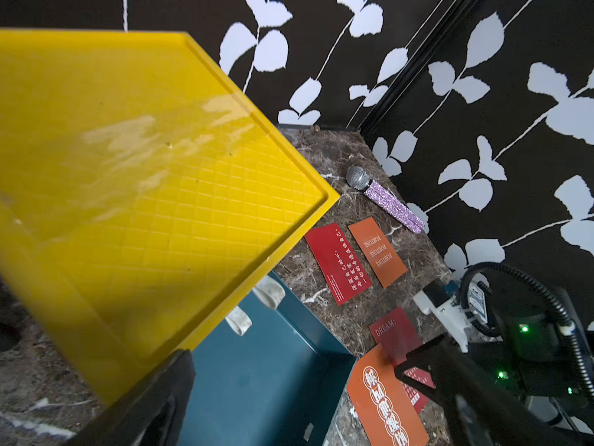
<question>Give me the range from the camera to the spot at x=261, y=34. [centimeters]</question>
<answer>Approximately 44.7 cm.</answer>
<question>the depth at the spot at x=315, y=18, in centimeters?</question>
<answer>Depth: 46.4 cm.</answer>
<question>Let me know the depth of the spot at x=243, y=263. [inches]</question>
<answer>That's 5.9 in.</answer>
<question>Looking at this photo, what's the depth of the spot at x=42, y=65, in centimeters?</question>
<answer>14.6 cm or so.</answer>
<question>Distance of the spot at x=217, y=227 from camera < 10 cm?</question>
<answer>No.</answer>
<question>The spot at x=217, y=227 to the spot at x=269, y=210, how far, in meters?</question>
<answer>My estimate is 0.039 m.</answer>
